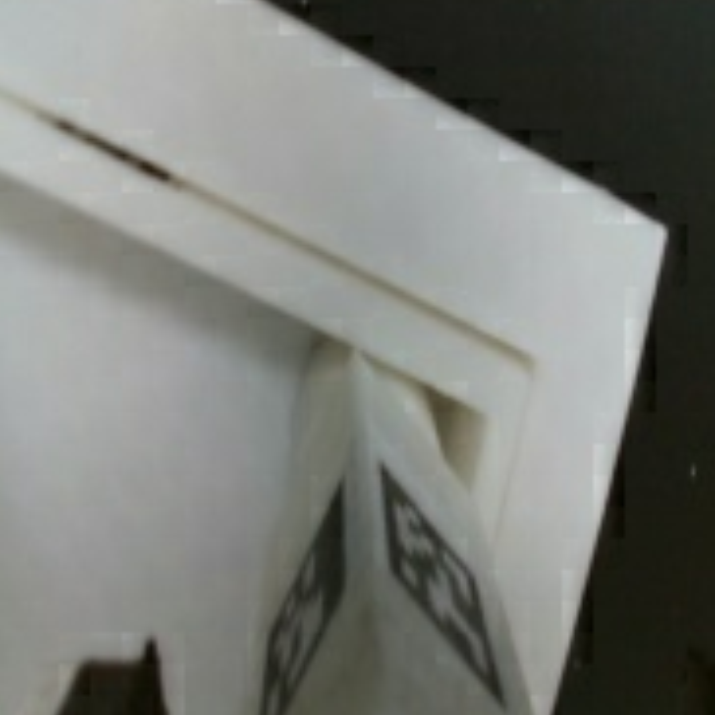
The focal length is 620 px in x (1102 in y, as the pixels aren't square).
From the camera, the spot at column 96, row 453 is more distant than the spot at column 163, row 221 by 1.4 inches.
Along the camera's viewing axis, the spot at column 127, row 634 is 6.2 inches out.
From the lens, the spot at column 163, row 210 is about 4.4 inches away.
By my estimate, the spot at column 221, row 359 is 5.8 inches from the camera.
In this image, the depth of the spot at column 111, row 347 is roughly 5.7 inches.
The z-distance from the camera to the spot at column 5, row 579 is 6.0 inches.
